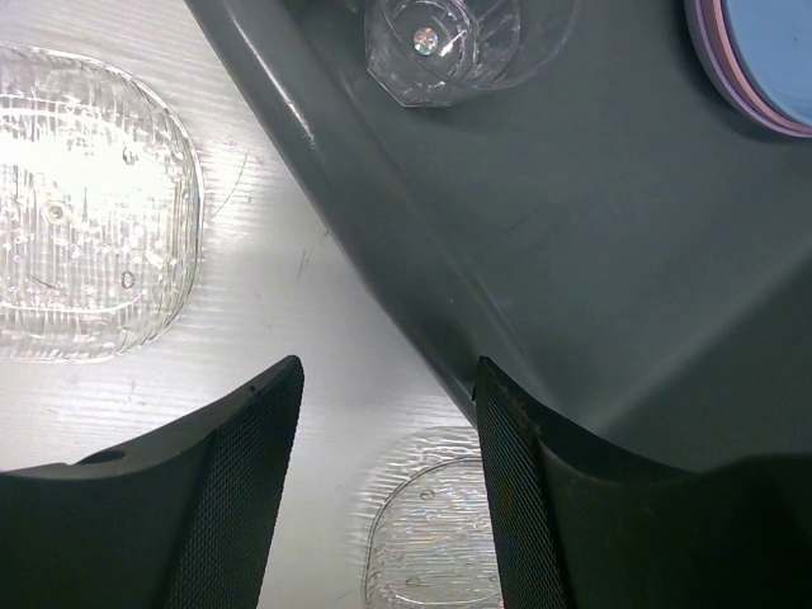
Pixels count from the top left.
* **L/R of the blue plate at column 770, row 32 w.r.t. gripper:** Right.
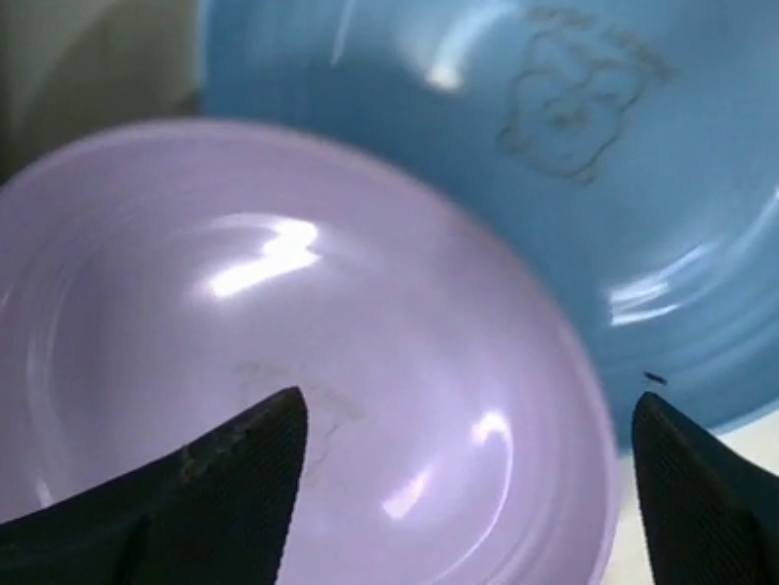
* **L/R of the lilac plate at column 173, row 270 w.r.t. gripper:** Left.
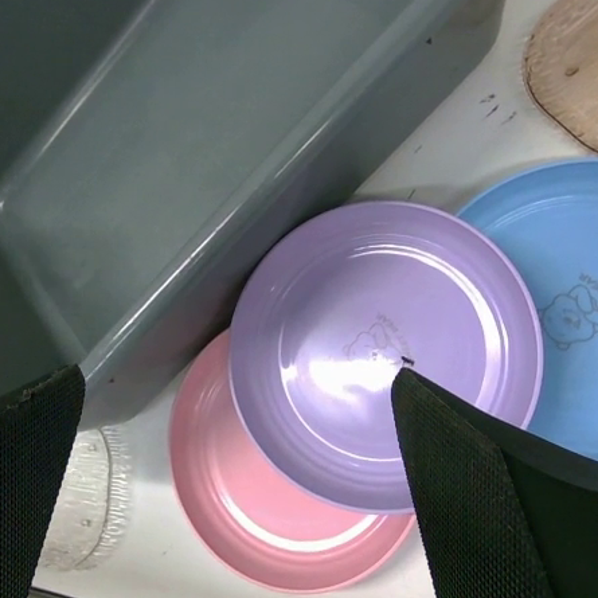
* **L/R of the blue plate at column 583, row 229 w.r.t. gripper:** Right.
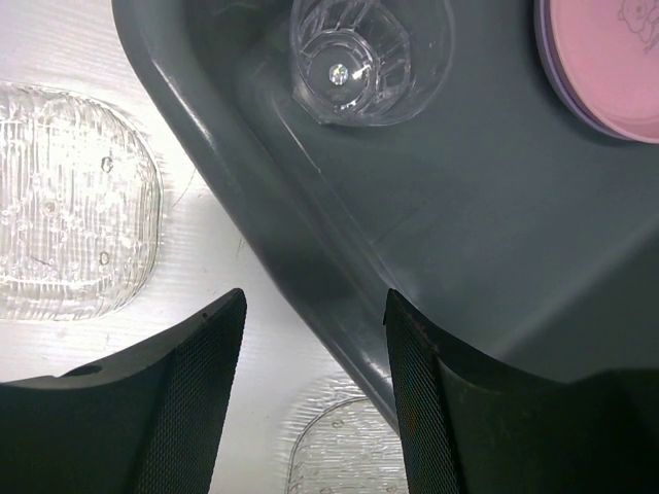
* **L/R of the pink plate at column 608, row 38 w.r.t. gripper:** Right.
